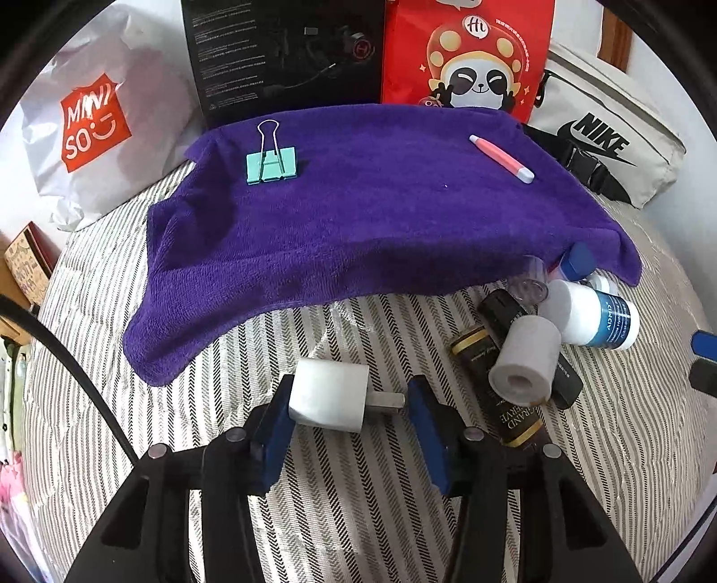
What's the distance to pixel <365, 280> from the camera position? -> 0.134 m
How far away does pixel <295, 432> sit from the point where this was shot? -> 0.114 m
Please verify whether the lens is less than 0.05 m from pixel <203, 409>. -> No
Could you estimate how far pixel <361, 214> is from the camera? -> 0.178 m
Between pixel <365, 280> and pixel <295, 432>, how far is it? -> 0.080 m
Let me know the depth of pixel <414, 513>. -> 0.094 m
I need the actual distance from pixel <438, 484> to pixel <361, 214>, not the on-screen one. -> 0.162 m
